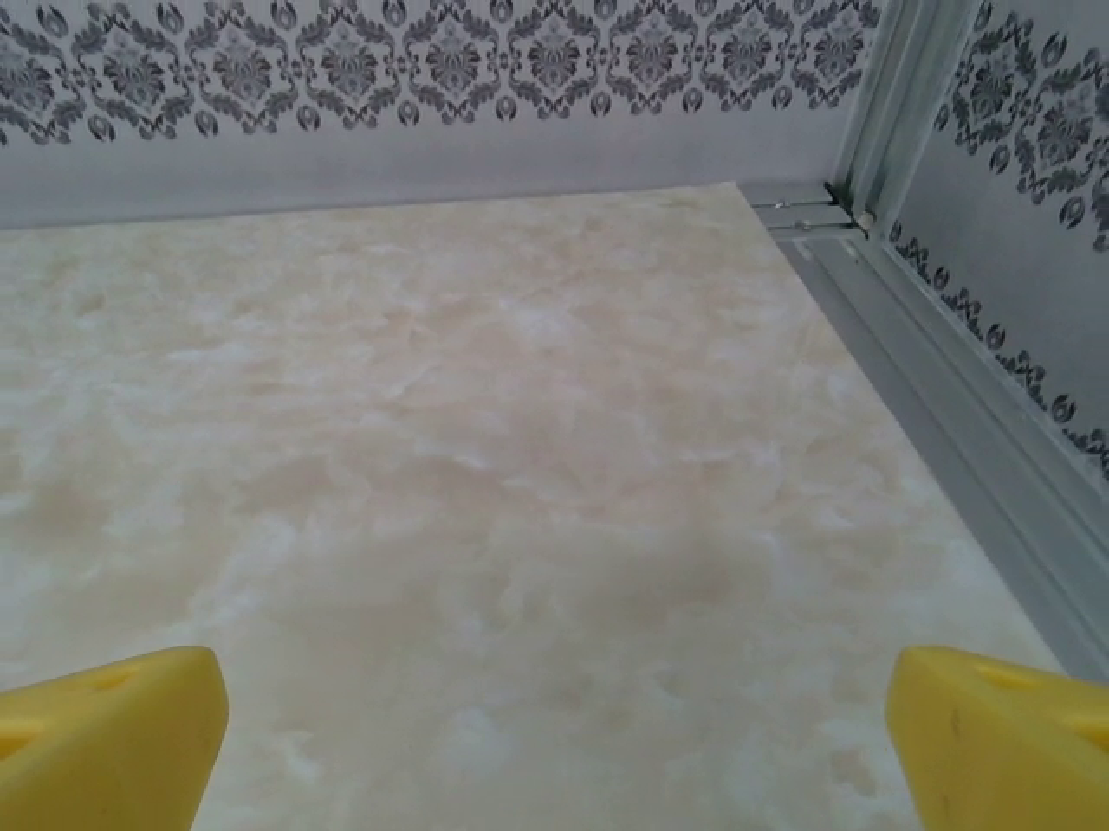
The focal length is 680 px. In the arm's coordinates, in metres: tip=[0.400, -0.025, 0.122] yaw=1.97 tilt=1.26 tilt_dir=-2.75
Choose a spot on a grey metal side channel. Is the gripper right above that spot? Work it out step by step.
Grey metal side channel: pixel (936, 416)
Spot straight below the gripper: below the picture
Offset right in the picture: about 0.176 m
Offset up in the picture: about 0.180 m
Picture right, in the arm's axes = (cos(yaw), sin(yaw)) = (cos(1.97), sin(1.97)) = (-0.389, 0.921)
Picture up, in the arm's axes = (-sin(yaw), cos(yaw)) = (-0.921, -0.389)
Move = offset right * picture right + offset up * picture up = 0.176 * (-0.389, 0.921) + 0.180 * (-0.921, -0.389) = (-0.234, 0.092) m
New position = tip + move = (0.400, -0.025) + (-0.234, 0.092) = (0.166, 0.067) m
Distance to move = sqrt((-0.234)^2 + 0.092^2) = 0.251 m
Lined up (within 0.02 m)? 0.251 >= 0.02, so no
